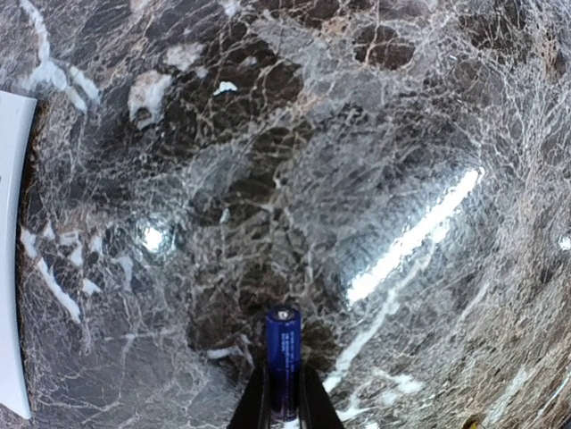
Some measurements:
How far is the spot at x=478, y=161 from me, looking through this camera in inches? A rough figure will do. 3 inches, roughly.
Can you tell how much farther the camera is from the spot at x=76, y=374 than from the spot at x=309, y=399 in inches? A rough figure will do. It's 1 inch deeper.
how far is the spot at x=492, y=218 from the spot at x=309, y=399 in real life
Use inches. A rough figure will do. Straight line: 3 inches.
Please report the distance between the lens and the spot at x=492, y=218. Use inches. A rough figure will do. Roughly 4 inches from the viewpoint.
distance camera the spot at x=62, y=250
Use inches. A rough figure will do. Approximately 3 inches.
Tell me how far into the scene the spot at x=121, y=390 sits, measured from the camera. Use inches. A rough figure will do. Around 4 inches.
